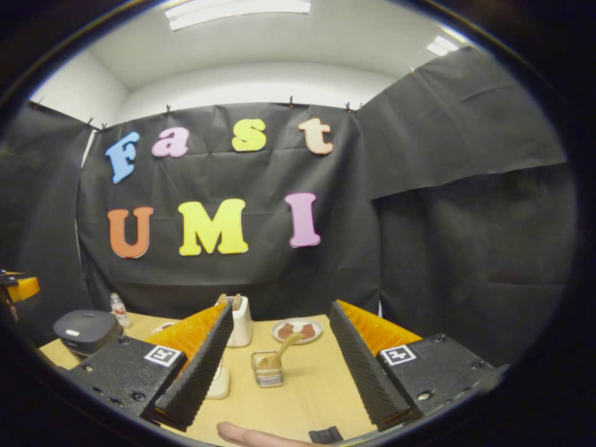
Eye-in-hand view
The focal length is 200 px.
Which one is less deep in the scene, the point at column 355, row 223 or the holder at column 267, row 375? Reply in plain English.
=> Between the point at column 355, row 223 and the holder at column 267, row 375, the one closer to the camera is the holder at column 267, row 375.
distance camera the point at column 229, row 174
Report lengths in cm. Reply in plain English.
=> The camera depth at the point at column 229, row 174 is 102.0 centimetres.
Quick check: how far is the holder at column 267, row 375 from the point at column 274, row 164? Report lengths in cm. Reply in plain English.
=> The 3D distance between the holder at column 267, row 375 and the point at column 274, row 164 comes to 109.5 centimetres.
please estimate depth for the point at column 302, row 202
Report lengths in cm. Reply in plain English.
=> The z-distance from the camera to the point at column 302, row 202 is 107.5 centimetres.
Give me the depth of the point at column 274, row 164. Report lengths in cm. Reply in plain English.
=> The point at column 274, row 164 lies at roughly 108.8 centimetres from the camera.
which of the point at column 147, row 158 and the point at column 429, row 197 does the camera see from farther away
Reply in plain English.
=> Depth comparison of the point at column 147, row 158 and the point at column 429, row 197: the farther is the point at column 147, row 158.
